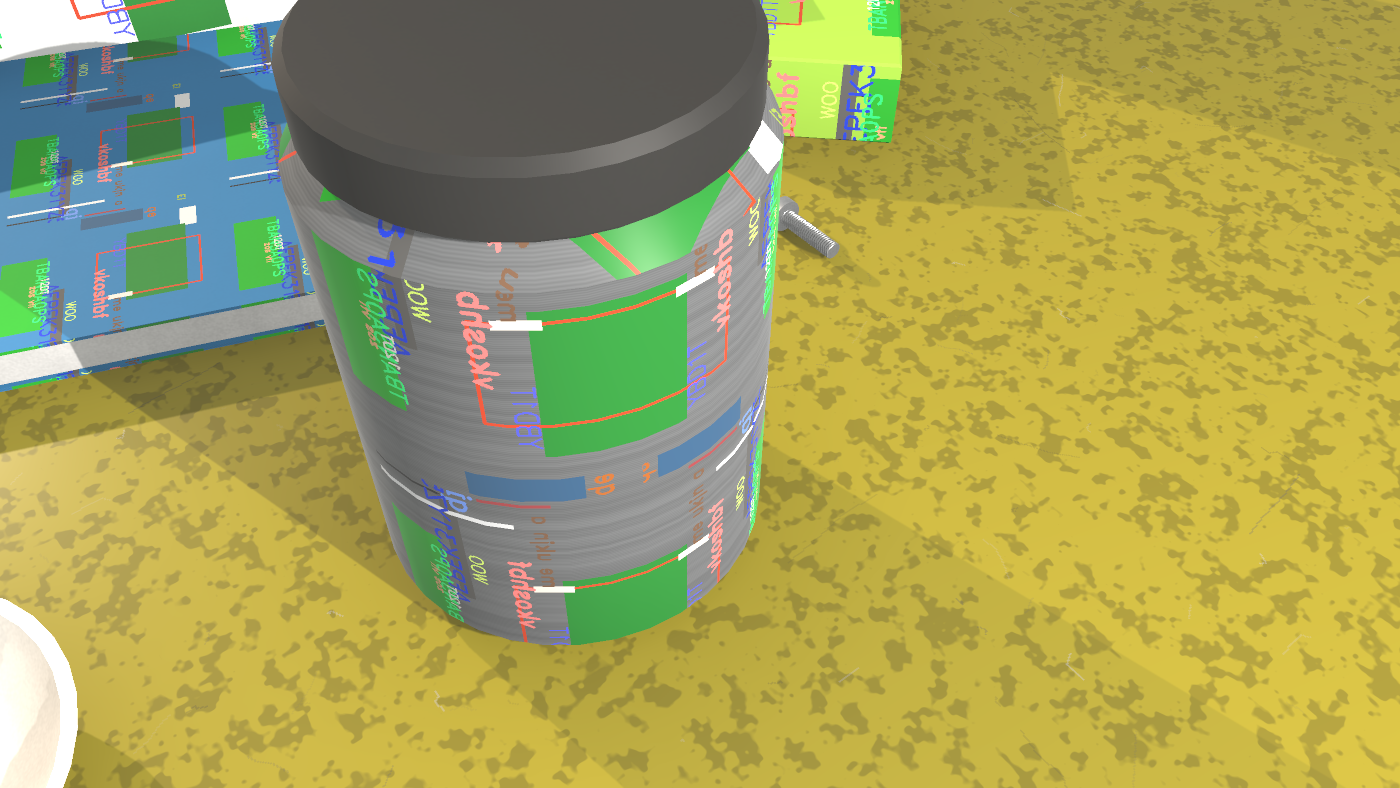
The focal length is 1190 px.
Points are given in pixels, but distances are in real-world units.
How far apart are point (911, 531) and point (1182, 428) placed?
3.05 inches

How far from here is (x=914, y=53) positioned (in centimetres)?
40.9

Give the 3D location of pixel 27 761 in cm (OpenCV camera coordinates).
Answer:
(-12.7, 6.9, 22.4)

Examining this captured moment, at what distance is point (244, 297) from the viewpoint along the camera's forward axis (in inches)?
11.97

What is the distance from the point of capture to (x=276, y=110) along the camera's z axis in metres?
0.361

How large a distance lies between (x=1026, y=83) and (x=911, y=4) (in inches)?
2.39

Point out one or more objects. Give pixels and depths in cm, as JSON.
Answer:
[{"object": "bolt", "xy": [804, 228], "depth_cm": 33.4}]

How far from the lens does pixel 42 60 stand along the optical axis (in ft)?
1.245

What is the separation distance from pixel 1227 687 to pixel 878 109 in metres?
0.198

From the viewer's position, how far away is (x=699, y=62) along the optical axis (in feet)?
0.584

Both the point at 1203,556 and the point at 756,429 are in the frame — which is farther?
the point at 1203,556

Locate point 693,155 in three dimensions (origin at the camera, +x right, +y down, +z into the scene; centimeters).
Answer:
(-0.1, -3.4, 17.2)

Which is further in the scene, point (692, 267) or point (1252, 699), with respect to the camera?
point (1252, 699)

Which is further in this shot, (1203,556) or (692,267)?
(1203,556)

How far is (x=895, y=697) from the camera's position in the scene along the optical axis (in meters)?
0.242

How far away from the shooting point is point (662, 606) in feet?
0.796

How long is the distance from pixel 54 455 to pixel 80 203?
0.084m

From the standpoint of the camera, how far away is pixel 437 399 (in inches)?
7.58
